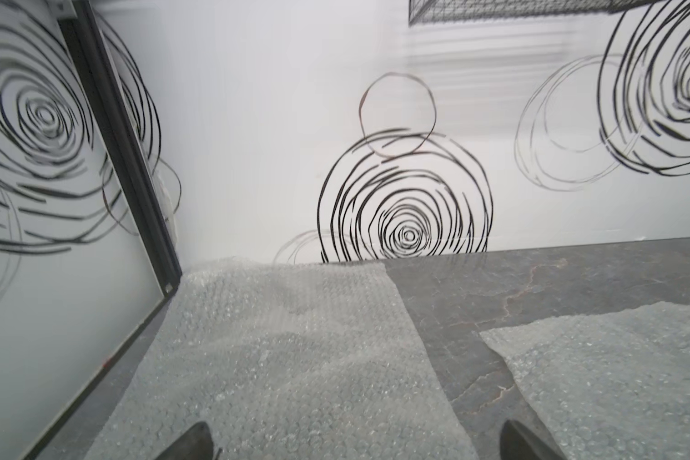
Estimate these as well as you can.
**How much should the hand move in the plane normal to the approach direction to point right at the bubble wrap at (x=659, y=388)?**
right by 26.9 cm, down by 13.1 cm

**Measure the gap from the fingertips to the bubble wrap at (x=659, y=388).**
32.6 cm

